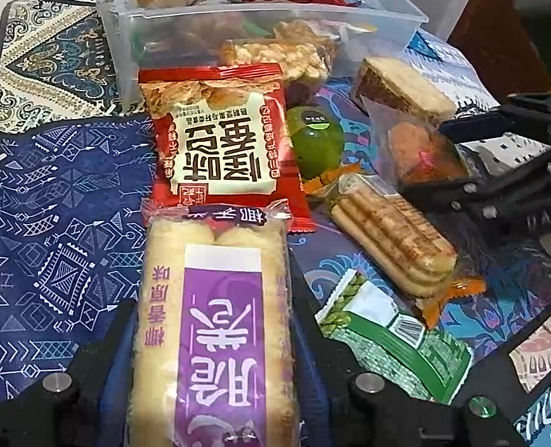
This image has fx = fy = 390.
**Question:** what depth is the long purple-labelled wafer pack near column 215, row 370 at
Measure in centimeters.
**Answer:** 8.9

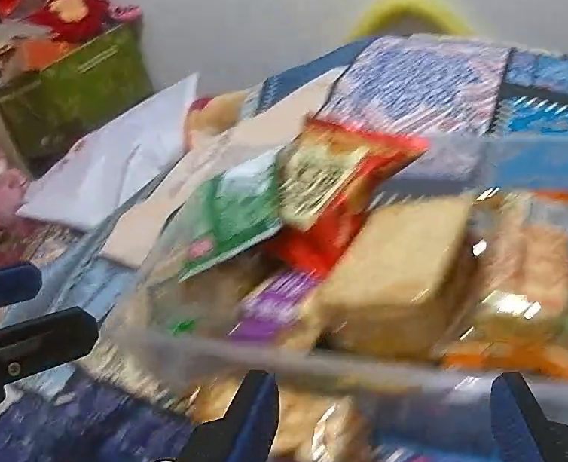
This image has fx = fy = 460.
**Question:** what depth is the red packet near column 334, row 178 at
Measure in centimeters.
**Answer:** 24.7

